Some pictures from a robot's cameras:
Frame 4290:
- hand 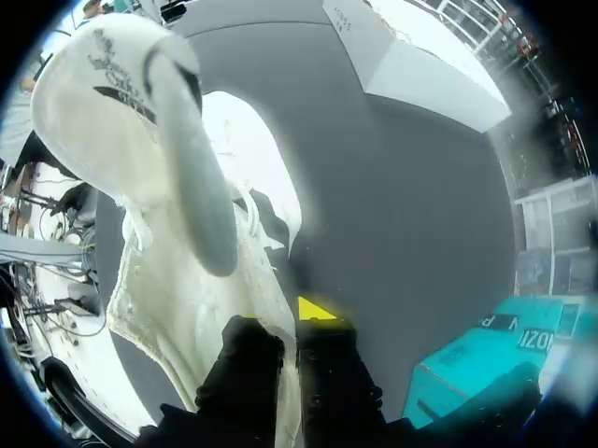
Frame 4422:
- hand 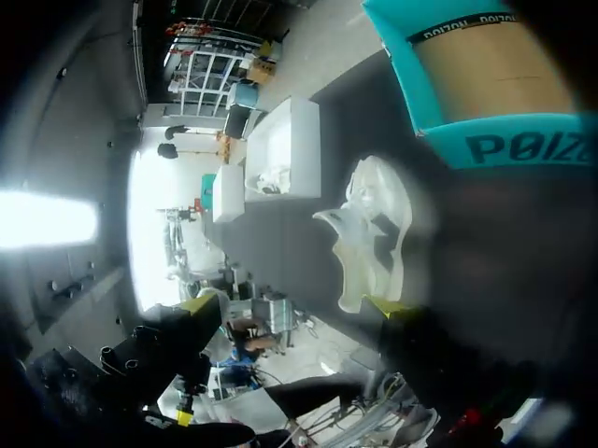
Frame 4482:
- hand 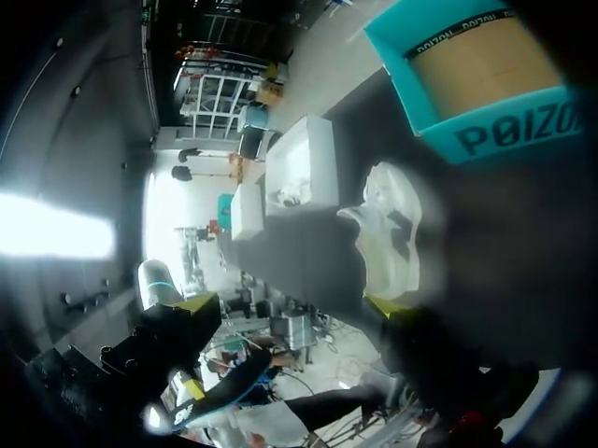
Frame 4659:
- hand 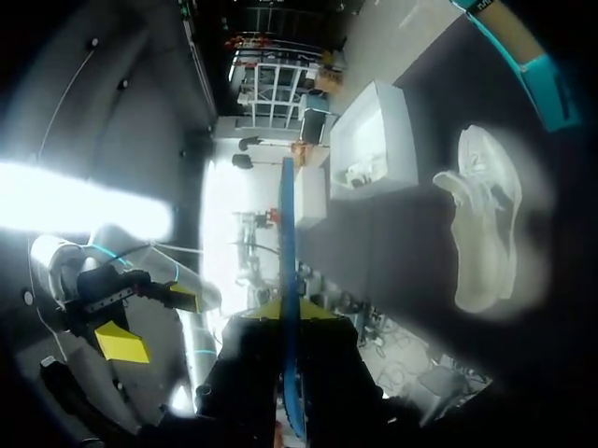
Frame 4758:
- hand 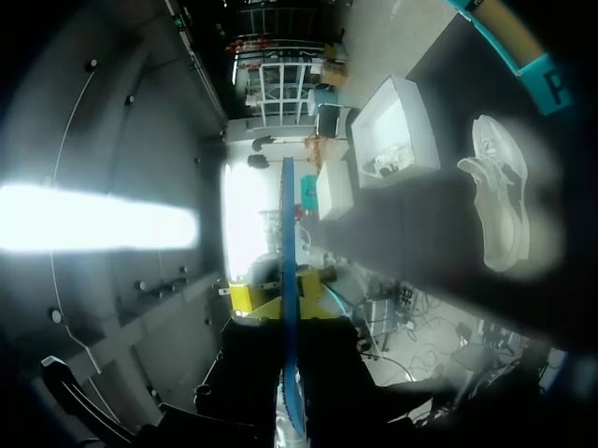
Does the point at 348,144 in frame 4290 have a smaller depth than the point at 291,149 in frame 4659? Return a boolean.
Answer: true
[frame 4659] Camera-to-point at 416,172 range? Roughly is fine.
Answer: about 40 cm
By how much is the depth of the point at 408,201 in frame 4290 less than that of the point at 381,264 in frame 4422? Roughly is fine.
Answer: 11 cm
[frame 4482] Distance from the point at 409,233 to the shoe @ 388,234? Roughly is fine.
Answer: about 6 cm
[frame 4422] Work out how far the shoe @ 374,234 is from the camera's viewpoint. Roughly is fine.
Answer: about 29 cm
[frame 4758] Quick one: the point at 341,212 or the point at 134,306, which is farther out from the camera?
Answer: the point at 134,306
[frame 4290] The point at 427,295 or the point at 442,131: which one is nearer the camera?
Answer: the point at 427,295
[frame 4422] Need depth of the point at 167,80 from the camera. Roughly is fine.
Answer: about 291 cm
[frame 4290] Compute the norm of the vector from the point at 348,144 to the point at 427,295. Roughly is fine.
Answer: about 19 cm
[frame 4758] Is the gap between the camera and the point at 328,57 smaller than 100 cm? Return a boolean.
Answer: false
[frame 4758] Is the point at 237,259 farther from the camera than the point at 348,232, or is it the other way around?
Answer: the point at 237,259
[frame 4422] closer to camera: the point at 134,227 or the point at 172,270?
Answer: the point at 172,270
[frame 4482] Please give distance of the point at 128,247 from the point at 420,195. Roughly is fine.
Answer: about 486 cm
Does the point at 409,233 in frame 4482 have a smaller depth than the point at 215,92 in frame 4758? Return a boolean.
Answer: true
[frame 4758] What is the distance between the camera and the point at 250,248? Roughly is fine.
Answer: about 444 cm
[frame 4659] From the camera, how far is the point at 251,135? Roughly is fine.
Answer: about 450 cm
